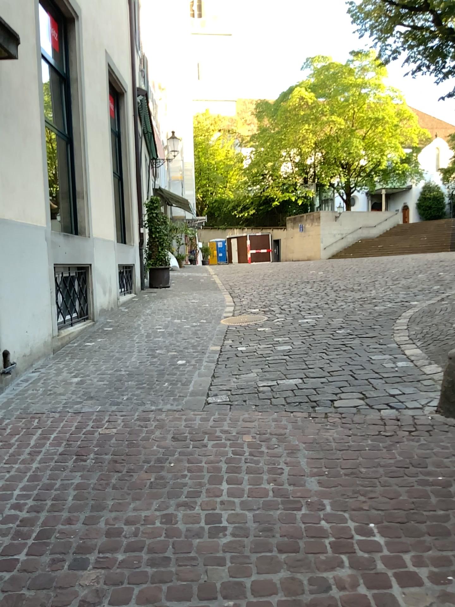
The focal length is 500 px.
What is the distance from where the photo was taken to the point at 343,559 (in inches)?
80.1

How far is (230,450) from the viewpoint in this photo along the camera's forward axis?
308cm

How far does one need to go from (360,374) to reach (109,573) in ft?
9.71

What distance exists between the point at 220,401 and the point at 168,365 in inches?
40.4

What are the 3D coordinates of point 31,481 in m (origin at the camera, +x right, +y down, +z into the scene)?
(-1.09, 1.02, 2.79)

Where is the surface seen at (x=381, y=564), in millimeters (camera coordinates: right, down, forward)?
(617, 1065, 2000)

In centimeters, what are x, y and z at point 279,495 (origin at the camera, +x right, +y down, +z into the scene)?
(27, 100, 253)

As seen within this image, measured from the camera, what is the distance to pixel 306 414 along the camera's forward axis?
3633 millimetres

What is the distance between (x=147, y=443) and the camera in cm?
323

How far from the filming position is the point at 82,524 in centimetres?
236

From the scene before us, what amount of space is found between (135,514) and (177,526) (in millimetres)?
243

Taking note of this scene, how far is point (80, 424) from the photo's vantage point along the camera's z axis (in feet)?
11.7

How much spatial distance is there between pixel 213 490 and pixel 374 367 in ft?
7.99

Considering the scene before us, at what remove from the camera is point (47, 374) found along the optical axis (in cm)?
464

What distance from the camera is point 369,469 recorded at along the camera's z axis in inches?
109

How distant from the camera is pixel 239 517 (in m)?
2.36

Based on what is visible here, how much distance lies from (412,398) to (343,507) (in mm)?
1790
